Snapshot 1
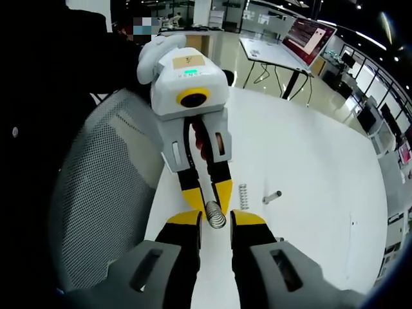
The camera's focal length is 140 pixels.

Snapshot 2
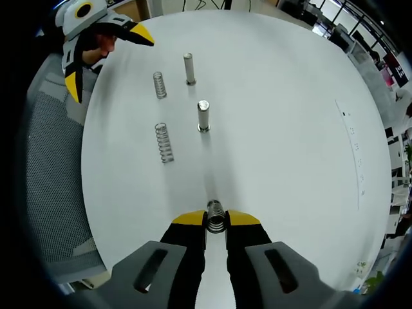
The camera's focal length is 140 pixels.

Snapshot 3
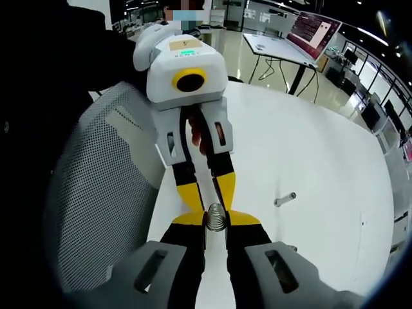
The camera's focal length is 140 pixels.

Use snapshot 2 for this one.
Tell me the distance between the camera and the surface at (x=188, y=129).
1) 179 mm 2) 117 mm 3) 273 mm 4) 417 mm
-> 1
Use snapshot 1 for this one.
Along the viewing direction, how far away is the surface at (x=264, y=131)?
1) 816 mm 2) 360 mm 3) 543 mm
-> 2
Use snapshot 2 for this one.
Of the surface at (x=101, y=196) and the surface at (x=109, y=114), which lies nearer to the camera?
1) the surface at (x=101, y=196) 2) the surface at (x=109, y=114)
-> 1
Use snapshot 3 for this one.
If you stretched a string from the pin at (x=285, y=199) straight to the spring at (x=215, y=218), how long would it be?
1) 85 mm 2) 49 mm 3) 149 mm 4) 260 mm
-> 3
